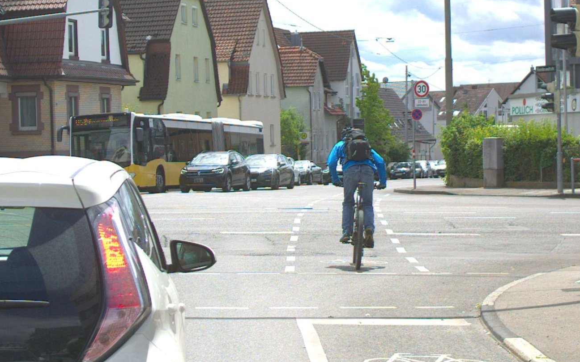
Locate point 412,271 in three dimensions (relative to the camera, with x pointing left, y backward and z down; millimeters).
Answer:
(-1507, -18978, 1115)

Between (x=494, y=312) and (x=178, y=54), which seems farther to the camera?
(x=178, y=54)

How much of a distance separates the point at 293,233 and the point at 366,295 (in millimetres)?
10100

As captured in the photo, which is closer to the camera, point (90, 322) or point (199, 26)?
point (90, 322)

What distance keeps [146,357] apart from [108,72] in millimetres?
60606

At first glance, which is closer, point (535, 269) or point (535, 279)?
point (535, 279)

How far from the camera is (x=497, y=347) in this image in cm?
1189

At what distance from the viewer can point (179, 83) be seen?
74854 millimetres

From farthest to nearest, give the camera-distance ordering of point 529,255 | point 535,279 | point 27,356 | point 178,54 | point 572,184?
point 178,54
point 572,184
point 529,255
point 535,279
point 27,356

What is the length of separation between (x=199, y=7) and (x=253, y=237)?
54.4 meters

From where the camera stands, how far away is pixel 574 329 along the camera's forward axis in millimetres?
12323

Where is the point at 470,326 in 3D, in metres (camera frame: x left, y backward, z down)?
(-1.54, -13.21, 1.24)

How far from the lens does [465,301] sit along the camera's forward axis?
50.6ft

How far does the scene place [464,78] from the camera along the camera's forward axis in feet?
190

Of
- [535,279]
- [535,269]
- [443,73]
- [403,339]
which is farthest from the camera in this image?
[443,73]

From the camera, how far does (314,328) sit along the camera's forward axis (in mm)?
12953

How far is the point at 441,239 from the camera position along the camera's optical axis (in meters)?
25.6

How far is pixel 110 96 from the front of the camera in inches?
2603

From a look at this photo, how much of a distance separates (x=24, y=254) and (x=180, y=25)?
71.4 meters

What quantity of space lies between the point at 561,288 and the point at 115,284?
37.5ft

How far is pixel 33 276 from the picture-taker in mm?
4878

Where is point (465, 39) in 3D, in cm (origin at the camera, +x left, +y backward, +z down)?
(-657, -5783, -528)

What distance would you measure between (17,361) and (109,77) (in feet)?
198
